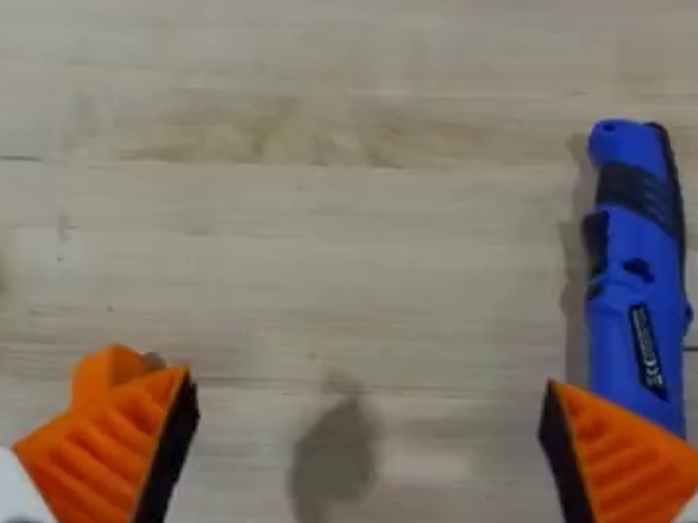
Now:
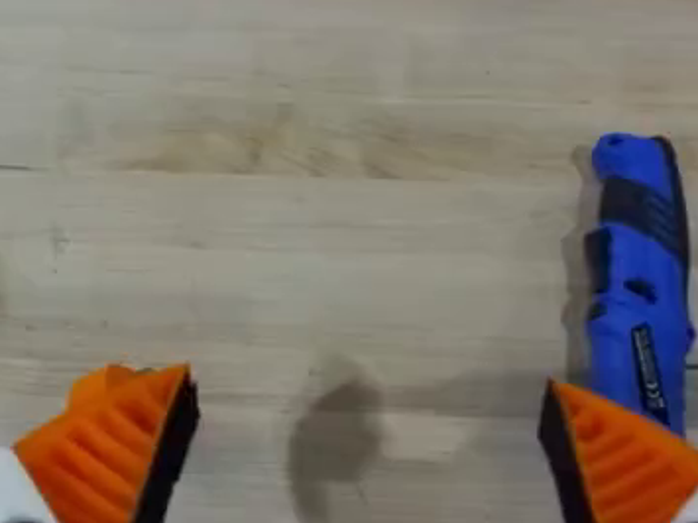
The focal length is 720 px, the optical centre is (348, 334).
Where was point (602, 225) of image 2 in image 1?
[599, 208]
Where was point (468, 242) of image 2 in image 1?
[468, 228]
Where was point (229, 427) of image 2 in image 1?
[231, 410]
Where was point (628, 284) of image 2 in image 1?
[625, 264]
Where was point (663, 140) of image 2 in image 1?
[657, 125]
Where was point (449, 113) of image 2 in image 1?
[448, 103]
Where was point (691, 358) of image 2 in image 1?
[689, 340]
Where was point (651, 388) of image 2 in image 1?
[650, 365]
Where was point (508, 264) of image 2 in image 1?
[507, 249]
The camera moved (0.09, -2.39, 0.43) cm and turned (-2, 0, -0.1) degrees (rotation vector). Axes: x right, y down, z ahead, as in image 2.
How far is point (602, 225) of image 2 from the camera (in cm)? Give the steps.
In image 1: (599, 208)
Lens distortion: small
Corrected for the turn = (599, 208) rotated by (2, 0, 0.1) degrees = (601, 182)
Parallax in y = 182 - 225 = -43 px
Pixels from centre = 182 - 334 = -152 px
Depth = (focal length × move down - pixels from centre × move ahead) / parallax = (720 × (-2.39) - (-152) × 0.43) / (-43) = (-1720.8 - (-65.36)) / (-43) = -1655.44 / (-43) = 38.5 cm
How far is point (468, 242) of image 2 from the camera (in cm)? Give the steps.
In image 1: (468, 228)
Lens distortion: small
Corrected for the turn = (468, 228) rotated by (2, 0, 0.1) degrees = (469, 202)
Parallax in y = 202 - 242 = -40 px
Pixels from centre = 202 - 334 = -132 px
Depth = (focal length × move down - pixels from centre × move ahead) / parallax = (720 × (-2.39) - (-132) × 0.43) / (-40) = (-1720.8 - (-56.76)) / (-40) = -1664.04 / (-40) = 41.6 cm
